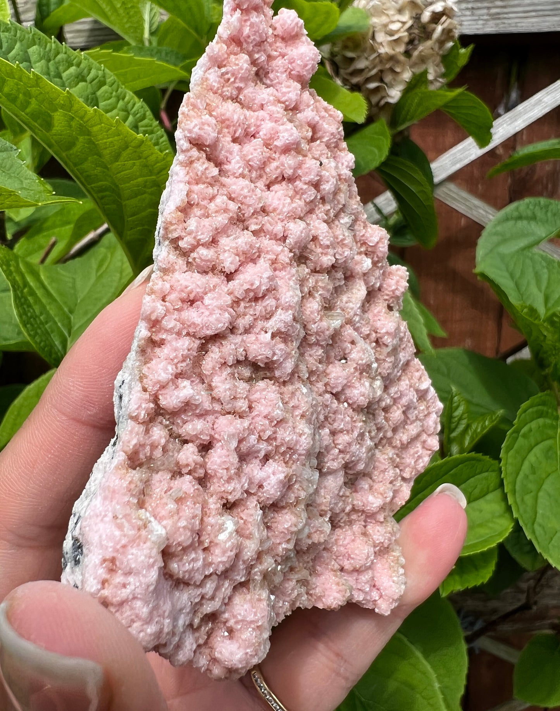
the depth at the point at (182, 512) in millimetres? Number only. 329
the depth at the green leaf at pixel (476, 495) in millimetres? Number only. 470
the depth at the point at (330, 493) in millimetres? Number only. 383
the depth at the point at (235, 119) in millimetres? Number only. 350
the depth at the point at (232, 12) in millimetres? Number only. 349
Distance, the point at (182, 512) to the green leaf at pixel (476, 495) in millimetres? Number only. 211
